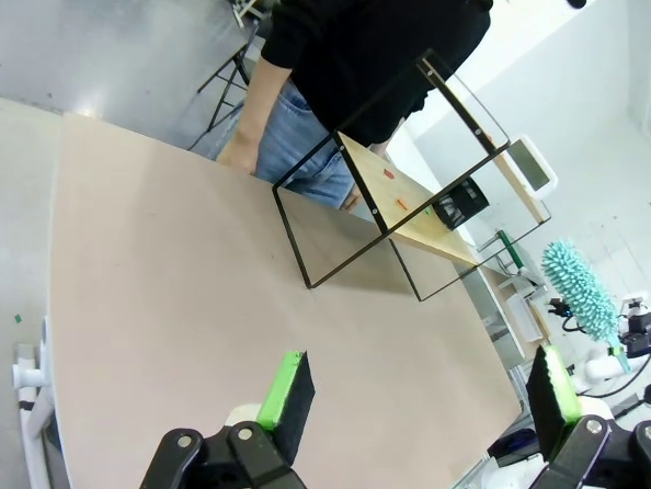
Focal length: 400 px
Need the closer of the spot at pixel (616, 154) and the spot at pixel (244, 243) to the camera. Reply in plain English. The spot at pixel (244, 243).
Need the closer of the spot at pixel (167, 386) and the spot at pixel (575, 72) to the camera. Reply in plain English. The spot at pixel (167, 386).
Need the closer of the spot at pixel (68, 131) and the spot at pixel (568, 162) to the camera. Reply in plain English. The spot at pixel (68, 131).
